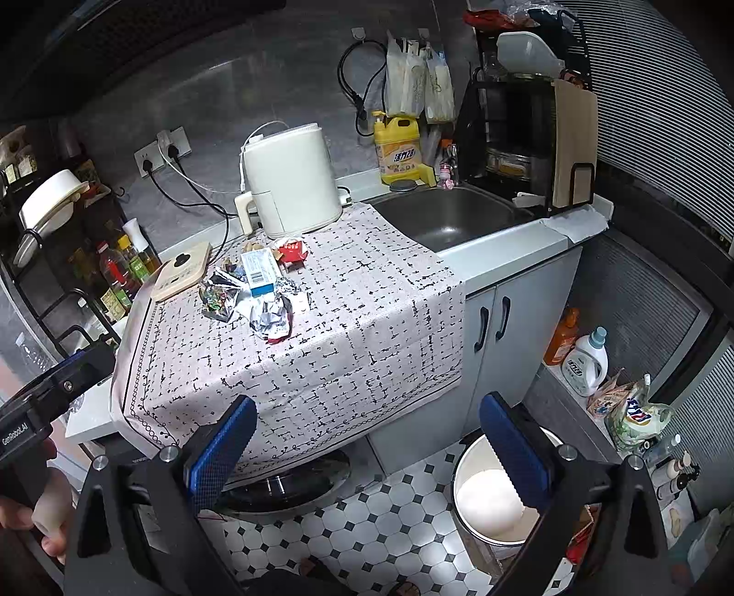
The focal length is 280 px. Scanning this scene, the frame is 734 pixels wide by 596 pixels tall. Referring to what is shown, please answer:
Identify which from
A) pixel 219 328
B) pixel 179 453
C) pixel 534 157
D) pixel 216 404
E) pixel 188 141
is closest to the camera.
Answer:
pixel 179 453

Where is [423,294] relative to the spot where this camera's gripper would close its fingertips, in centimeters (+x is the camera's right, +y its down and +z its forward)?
(8.5, -6.6, 29.5)

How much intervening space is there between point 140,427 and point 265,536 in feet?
3.04

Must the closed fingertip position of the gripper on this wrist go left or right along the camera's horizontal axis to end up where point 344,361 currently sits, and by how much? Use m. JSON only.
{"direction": "left", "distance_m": 0.036}

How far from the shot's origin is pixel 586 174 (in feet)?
1.52

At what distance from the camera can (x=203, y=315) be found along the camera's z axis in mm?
501

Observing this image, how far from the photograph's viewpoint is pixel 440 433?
34.56 inches

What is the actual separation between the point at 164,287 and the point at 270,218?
32.8cm

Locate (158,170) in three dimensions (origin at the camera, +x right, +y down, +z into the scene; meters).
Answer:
(-0.605, -0.418, 0.574)

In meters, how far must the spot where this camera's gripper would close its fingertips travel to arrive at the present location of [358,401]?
0.40

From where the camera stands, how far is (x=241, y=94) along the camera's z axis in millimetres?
548

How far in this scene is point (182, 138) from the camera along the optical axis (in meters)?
0.55

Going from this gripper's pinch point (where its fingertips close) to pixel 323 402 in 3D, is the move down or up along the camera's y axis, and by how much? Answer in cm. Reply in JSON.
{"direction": "down", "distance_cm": 11.9}

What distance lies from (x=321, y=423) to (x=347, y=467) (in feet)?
1.10

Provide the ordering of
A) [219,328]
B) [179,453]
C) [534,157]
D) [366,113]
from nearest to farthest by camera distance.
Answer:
[179,453], [219,328], [534,157], [366,113]

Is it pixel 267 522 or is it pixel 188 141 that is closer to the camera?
pixel 188 141

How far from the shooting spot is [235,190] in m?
0.72

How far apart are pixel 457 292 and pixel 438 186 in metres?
0.38

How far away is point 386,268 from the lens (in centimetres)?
49.1

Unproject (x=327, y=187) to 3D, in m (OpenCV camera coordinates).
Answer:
(-0.093, -0.297, 0.613)

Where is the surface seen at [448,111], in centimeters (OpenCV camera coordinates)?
(25.7, -63.7, 69.0)

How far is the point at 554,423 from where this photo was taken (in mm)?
886

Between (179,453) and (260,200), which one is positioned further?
(260,200)

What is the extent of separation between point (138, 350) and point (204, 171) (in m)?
0.53

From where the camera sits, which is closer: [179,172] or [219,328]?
[219,328]

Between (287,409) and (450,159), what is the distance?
720 millimetres

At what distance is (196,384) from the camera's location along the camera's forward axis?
366mm
